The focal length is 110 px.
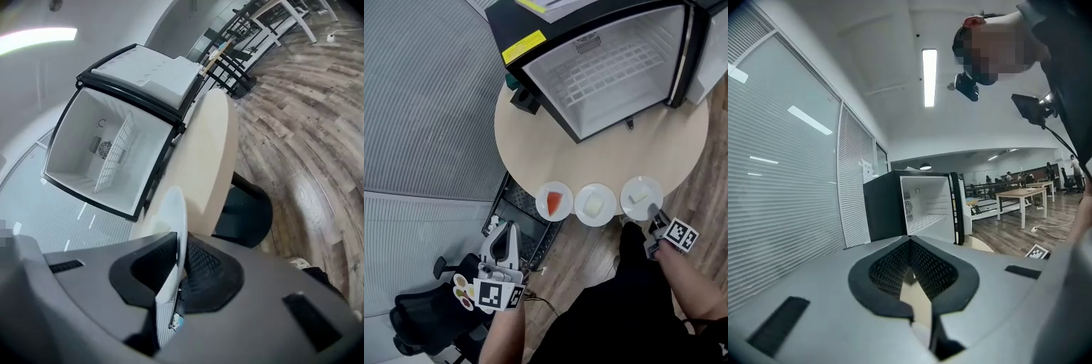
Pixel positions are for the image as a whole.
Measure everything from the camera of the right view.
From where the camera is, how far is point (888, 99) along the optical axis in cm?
234.0

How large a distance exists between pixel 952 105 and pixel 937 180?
318.2 cm

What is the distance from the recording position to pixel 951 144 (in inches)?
120.51

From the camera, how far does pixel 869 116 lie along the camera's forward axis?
1.908 m

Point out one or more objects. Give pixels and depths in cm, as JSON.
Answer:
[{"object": "fridge", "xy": [920, 206], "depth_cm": 74.4}]

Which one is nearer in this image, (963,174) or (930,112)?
(930,112)

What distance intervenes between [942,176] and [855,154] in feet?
4.122

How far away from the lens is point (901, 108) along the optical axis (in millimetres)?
2662

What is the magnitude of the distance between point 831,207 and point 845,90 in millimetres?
1586

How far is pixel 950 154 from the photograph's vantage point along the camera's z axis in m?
3.148

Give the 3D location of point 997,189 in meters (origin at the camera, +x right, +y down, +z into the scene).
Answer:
(3.122, 0.230, 3.221)

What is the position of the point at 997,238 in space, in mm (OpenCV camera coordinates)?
(1706, 1098, 1622)

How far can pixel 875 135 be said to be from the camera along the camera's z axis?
7.142ft

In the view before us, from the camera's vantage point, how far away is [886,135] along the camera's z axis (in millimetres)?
3008

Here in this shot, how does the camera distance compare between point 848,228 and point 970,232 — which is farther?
point 848,228

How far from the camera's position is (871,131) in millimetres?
1983

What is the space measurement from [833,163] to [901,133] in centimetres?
262.7
